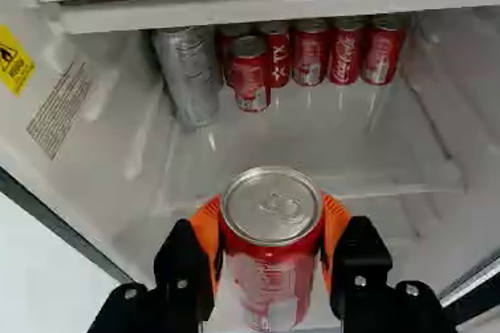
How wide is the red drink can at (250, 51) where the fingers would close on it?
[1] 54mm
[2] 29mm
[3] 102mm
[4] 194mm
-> 1
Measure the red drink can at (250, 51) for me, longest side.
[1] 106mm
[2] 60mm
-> 1
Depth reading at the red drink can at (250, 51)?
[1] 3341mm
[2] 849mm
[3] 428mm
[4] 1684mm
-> 3
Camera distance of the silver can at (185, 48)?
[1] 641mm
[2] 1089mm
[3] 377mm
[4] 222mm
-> 3
